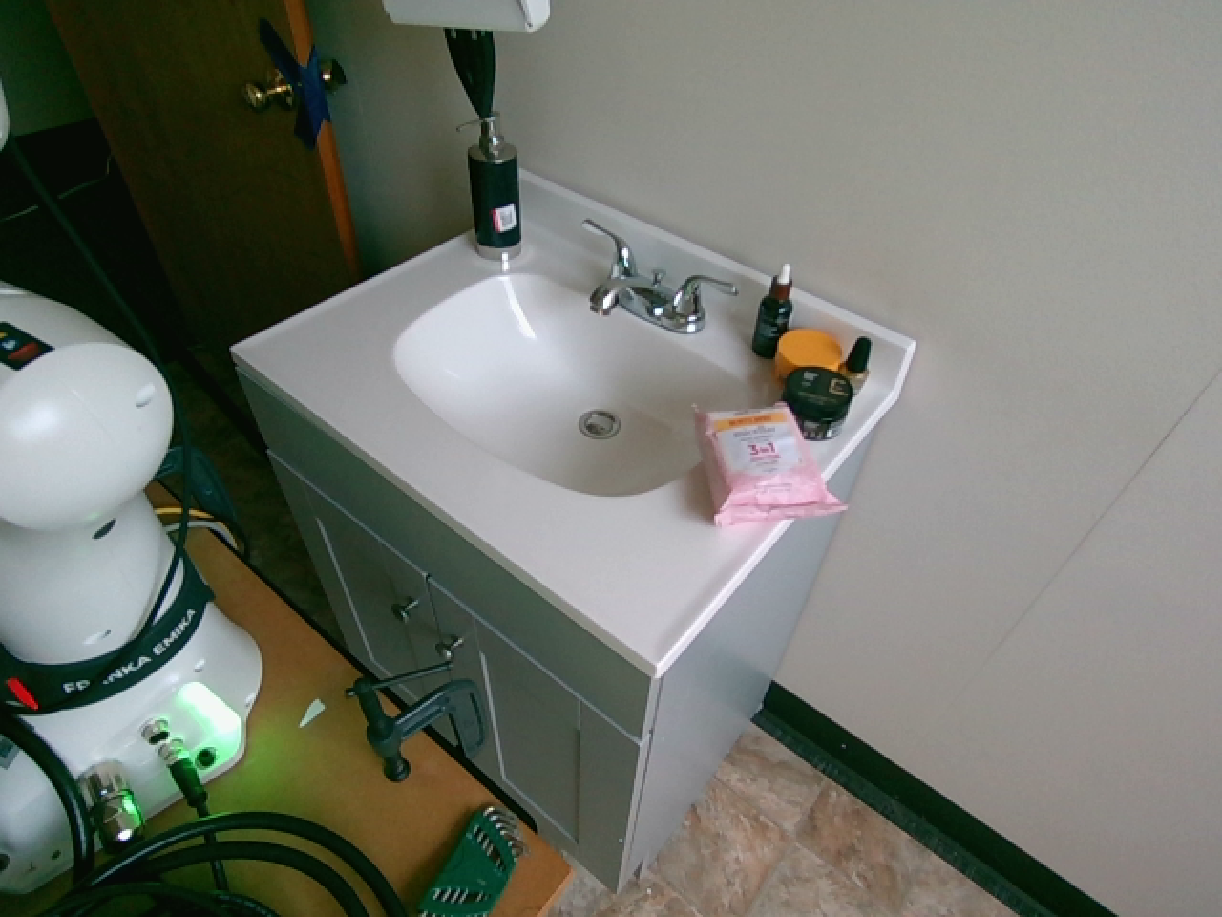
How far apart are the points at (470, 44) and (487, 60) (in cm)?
2.6
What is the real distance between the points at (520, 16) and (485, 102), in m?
0.12
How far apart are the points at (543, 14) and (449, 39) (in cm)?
12.2
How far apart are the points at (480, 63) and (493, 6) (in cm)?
6.9
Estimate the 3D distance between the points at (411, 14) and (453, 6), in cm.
6.0
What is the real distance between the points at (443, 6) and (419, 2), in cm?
3.3
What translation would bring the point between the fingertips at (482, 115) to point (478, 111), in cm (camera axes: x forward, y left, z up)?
-1.4, 0.2, -0.2
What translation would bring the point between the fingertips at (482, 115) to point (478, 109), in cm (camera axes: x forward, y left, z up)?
-1.6, 0.2, -0.1
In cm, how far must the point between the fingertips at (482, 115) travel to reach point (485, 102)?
2.0
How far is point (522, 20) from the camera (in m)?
0.77
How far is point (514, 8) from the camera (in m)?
0.77
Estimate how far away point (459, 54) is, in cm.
83.6
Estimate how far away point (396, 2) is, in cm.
82.2
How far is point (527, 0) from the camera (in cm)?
75.2
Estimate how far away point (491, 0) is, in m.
0.77
